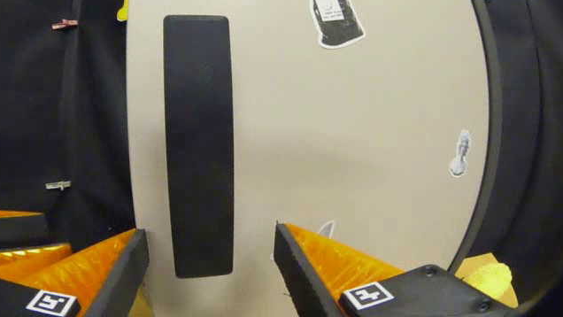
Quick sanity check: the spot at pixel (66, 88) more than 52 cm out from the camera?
yep

